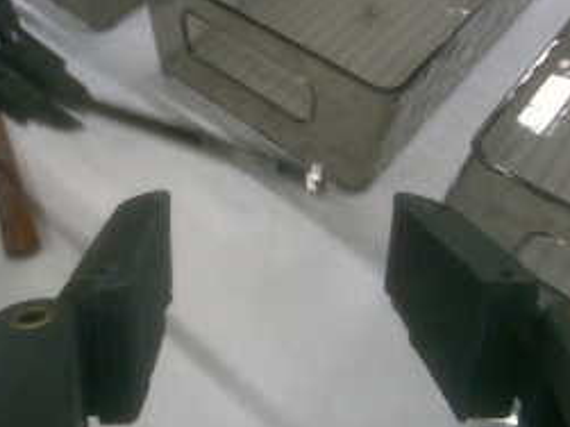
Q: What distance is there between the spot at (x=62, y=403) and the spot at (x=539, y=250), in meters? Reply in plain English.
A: The spot at (x=539, y=250) lies at a distance from the spot at (x=62, y=403) of about 0.185 meters.
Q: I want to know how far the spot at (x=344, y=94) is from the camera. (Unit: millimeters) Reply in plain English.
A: The camera sees the spot at (x=344, y=94) at a depth of 207 millimeters.
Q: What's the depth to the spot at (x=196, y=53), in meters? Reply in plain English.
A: The camera sees the spot at (x=196, y=53) at a depth of 0.270 meters.
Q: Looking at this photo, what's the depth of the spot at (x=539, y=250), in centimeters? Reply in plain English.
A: In camera coordinates, the spot at (x=539, y=250) has a depth of 19.5 centimeters.
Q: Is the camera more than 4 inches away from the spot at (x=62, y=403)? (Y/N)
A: N.
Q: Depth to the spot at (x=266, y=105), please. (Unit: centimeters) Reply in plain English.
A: The spot at (x=266, y=105) has a depth from the camera of 25.0 centimeters.
